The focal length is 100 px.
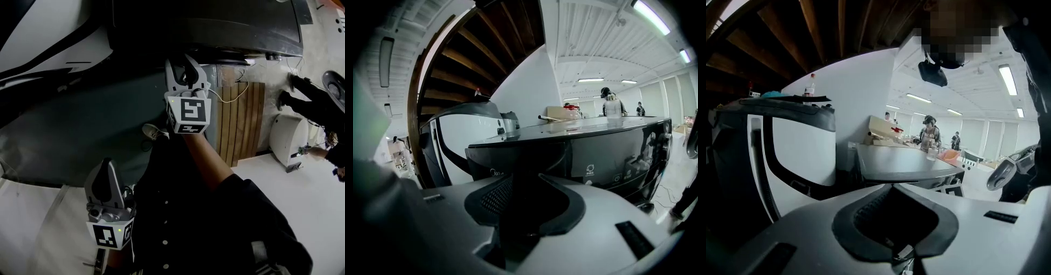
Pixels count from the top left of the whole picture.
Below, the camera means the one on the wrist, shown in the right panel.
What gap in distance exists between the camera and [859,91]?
1.577m

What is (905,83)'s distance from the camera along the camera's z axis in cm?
327.5

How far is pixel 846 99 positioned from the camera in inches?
60.97

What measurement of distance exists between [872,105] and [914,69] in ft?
5.873

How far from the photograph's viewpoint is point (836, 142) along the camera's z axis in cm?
164.9

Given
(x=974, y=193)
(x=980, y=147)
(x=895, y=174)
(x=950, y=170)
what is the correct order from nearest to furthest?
(x=895, y=174) → (x=950, y=170) → (x=974, y=193) → (x=980, y=147)

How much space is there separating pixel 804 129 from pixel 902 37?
2003 mm

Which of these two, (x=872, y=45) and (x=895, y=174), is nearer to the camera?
(x=895, y=174)

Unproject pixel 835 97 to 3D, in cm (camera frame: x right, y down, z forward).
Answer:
(-67.3, -59.7, 149.1)

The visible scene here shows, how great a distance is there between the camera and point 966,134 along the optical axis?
453.5 cm

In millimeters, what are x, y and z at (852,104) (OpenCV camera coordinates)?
(-422, -527, 1597)

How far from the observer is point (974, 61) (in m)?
1.192

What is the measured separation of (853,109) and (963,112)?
17.970 ft

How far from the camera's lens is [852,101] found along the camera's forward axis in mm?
1585

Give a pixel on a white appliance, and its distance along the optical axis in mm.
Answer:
(798, 150), 355 mm

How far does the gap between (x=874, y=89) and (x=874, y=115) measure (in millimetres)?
435

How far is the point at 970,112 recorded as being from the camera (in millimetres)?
3793

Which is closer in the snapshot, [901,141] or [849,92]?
[901,141]
